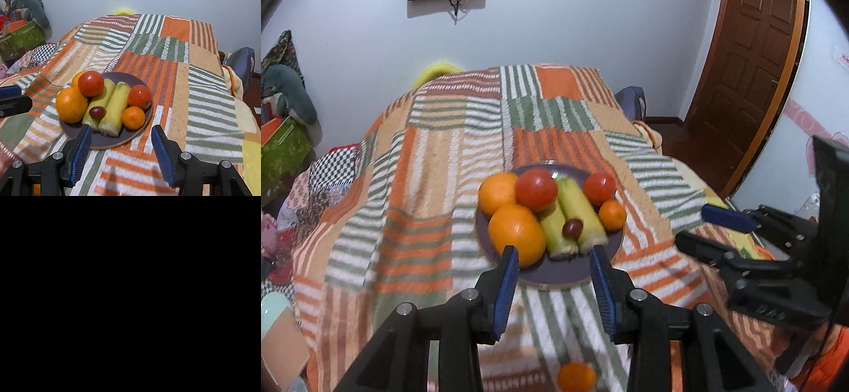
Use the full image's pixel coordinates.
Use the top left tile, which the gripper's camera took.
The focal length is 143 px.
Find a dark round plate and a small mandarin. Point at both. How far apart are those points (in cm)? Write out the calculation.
Dark round plate: at (99, 140), depth ≈ 23.2 cm
Small mandarin: at (133, 117), depth ≈ 22.2 cm
Offset in the image plane ≈ 7.0 cm
Depth offset = 23.2 − 22.2 = 1.0 cm
Total distance = √(offset in the image plane² + depth offset²) = √(7.0² + 1.0²) = 7.1 cm
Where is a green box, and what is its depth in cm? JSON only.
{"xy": [21, 39], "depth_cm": 112.5}
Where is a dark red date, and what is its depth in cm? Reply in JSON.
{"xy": [97, 112], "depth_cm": 23.1}
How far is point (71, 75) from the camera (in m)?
0.404
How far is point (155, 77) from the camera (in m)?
0.349
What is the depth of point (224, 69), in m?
0.376
